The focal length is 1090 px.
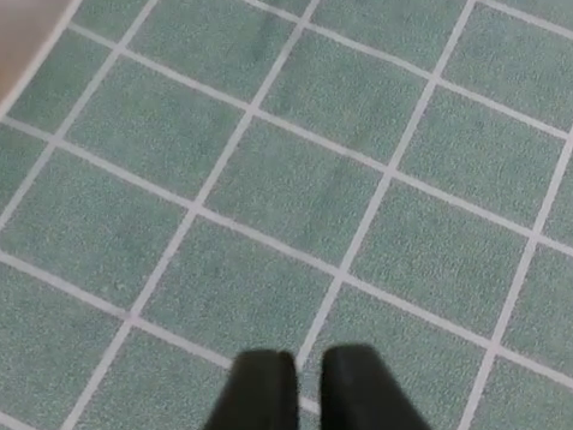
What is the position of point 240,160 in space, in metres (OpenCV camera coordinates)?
(-0.014, -0.017, 0.337)

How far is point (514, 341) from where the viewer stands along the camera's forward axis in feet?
1.046

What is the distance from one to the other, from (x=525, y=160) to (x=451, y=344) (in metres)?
0.069

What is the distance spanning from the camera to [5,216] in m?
0.320

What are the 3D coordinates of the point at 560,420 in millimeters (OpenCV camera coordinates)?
(76, 57, 309)

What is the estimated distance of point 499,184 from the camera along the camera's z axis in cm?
34.3

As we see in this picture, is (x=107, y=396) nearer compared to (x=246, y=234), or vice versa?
(x=107, y=396)

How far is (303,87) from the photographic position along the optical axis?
352 mm

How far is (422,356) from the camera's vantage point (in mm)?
314

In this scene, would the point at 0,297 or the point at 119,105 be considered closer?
the point at 0,297

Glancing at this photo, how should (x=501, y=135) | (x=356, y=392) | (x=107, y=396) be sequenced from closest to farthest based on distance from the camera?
(x=356, y=392) < (x=107, y=396) < (x=501, y=135)

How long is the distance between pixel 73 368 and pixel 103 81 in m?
0.096

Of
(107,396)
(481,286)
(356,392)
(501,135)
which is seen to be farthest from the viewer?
(501,135)

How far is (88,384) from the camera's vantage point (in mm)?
299

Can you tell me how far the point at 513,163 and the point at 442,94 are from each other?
0.033 metres

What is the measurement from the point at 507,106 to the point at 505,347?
84mm

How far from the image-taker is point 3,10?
345 millimetres

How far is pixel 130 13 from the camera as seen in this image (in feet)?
1.176

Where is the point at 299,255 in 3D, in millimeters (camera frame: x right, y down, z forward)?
(4, 12, 324)

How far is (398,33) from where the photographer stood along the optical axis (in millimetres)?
367

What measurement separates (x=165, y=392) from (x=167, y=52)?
0.115m

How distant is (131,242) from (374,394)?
22.4 centimetres

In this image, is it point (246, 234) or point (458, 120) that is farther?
point (458, 120)
